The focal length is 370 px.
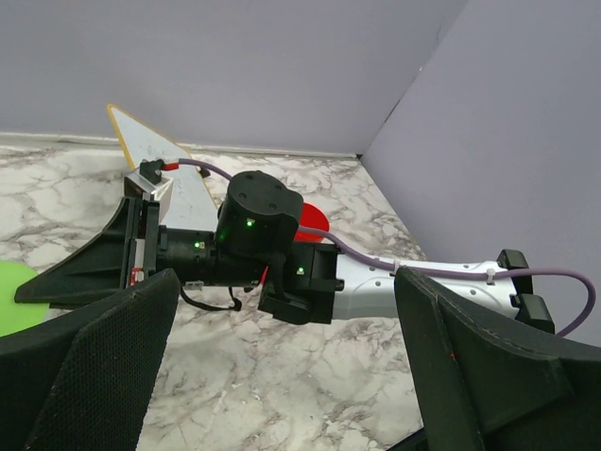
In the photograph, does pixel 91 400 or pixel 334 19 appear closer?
pixel 91 400

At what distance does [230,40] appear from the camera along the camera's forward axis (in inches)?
28.63

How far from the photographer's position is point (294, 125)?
0.988 metres

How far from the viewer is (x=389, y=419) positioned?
0.634 metres

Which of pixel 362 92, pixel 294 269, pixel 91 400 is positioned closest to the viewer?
pixel 91 400

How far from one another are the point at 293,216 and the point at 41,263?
456 mm

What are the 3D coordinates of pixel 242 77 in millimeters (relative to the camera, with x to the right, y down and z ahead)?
(-126, -321, 805)

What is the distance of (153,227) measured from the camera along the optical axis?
1.103 feet

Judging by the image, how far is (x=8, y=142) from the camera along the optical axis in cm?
67.3

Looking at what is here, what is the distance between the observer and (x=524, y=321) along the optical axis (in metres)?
0.336

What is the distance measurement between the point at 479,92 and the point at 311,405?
801mm

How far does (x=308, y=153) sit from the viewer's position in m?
1.078

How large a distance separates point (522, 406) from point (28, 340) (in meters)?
0.098

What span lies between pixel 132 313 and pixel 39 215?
2.054 ft

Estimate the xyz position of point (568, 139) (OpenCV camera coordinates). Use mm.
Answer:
(551, -177, 749)

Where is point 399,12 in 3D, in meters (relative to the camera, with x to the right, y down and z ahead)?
(0.226, -0.485, 0.841)

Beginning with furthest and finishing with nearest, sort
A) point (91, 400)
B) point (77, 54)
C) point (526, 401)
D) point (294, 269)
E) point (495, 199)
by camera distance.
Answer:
point (495, 199) > point (77, 54) > point (294, 269) > point (91, 400) > point (526, 401)

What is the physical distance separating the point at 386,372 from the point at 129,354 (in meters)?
0.672

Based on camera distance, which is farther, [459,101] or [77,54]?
[459,101]

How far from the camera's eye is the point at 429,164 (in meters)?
1.020

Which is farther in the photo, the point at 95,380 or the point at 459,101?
the point at 459,101

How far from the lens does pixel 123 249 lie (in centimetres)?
33.9
